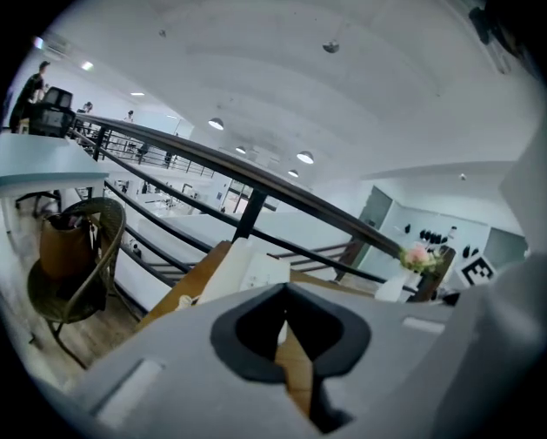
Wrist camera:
The spot at (194, 158) is how far from the camera?
(A) 132.7 cm
(B) 64.2 cm
(C) 566.9 cm
(D) 274.3 cm
(B)
Camera distance of the spot at (301, 193)?
(A) 214.7 cm
(B) 67.0 cm
(C) 384.6 cm
(D) 119.9 cm
(B)
depth of the spot at (178, 150)
(A) 62.0 cm
(B) 97.3 cm
(A)
I need the actual distance from the spot at (301, 193) to the spot at (258, 201), not the on-screen one.
(A) 12.9 cm
(B) 23.1 cm
(B)
Estimate the camera's range to the spot at (343, 219).
(A) 68.8 cm
(B) 45.1 cm
(C) 29.5 cm
(A)
Depth to the spot at (245, 223), please.
(A) 72.2 cm
(B) 168.5 cm
(C) 110.3 cm
(A)
